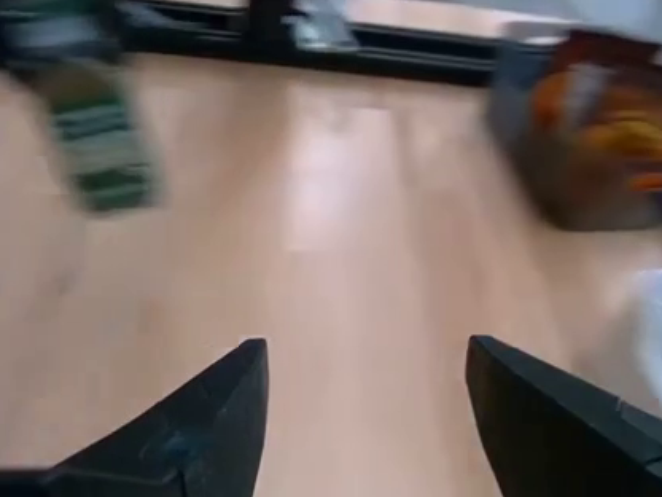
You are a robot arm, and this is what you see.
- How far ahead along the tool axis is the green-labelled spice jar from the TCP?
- 6.4 inches.
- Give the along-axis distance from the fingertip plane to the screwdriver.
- Screwdriver not visible.
